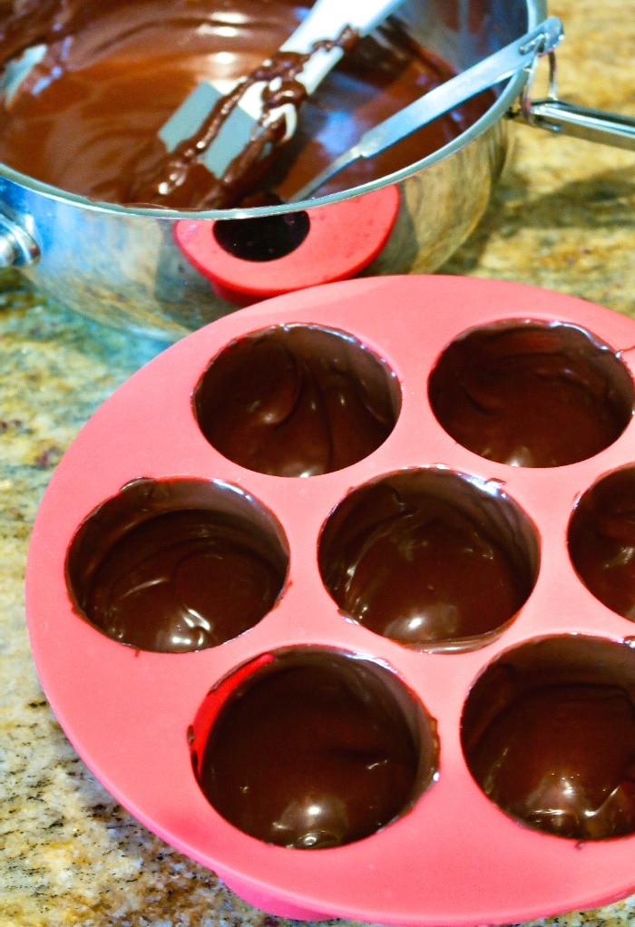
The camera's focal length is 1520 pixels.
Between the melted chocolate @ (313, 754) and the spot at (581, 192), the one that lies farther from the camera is the spot at (581, 192).
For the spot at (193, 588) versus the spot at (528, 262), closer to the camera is the spot at (193, 588).
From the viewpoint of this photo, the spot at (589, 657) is 43.5 centimeters away.
